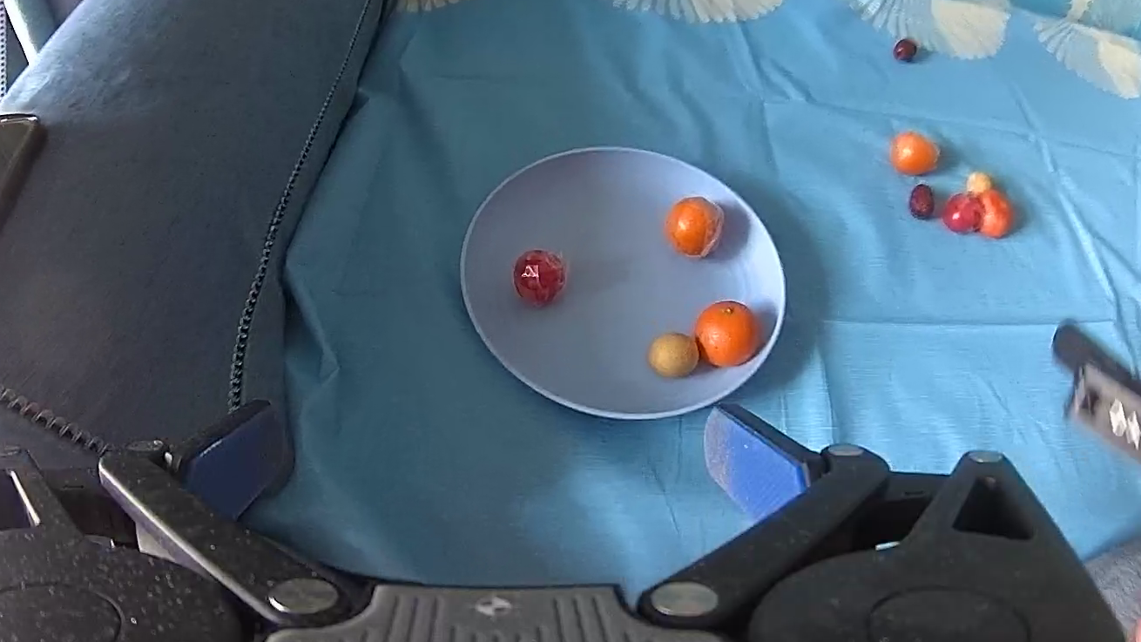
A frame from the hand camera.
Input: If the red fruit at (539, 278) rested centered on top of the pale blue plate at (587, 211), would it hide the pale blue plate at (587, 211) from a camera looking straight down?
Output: No
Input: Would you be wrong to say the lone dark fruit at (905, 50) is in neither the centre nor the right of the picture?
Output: Yes
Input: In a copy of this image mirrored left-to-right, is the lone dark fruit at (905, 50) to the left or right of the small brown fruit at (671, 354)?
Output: Left
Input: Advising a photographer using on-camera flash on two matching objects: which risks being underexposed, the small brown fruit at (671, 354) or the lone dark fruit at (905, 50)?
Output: The lone dark fruit
